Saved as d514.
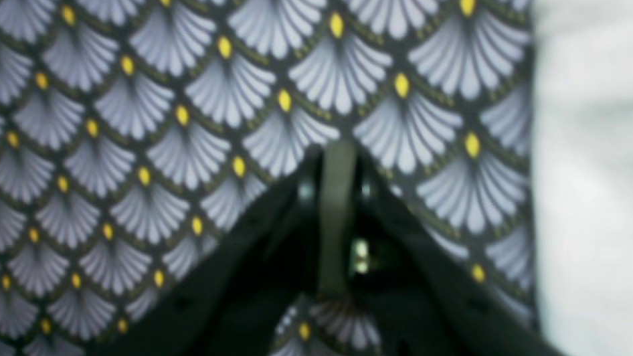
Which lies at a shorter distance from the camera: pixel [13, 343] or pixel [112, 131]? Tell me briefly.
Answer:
Pixel [112, 131], I think.
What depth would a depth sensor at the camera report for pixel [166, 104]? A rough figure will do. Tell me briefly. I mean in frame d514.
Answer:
Roughly 129 millimeters.
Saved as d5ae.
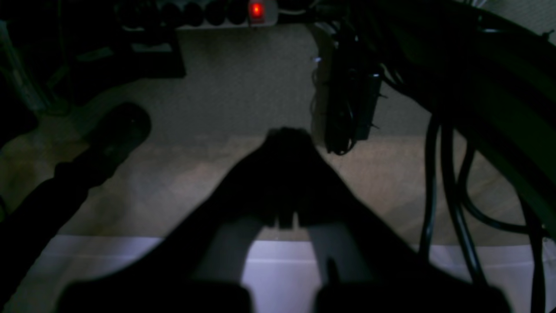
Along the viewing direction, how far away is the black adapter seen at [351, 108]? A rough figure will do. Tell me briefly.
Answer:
Close to 575 millimeters.
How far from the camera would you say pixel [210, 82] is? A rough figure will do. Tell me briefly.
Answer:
Roughly 623 millimeters from the viewpoint.
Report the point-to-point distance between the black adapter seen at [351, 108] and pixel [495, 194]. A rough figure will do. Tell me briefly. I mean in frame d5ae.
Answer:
Around 785 millimeters.
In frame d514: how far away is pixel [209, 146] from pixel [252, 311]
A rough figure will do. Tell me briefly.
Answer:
Roughly 70 millimeters.
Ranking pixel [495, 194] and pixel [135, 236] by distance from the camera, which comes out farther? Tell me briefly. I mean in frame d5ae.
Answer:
Farther: pixel [135, 236]
